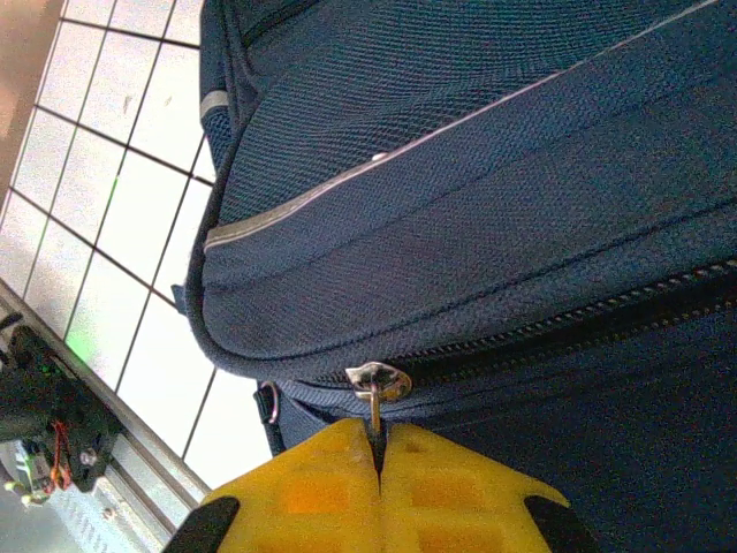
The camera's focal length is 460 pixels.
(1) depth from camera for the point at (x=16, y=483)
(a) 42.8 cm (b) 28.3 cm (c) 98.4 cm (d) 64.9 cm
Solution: a
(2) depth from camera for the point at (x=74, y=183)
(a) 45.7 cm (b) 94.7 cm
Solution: a
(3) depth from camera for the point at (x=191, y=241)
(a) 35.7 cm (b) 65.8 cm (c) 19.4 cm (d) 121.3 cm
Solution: a
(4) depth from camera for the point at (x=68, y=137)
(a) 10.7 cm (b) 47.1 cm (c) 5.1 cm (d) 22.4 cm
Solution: b
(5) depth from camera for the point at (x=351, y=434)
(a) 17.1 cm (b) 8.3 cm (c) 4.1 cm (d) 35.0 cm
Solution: b
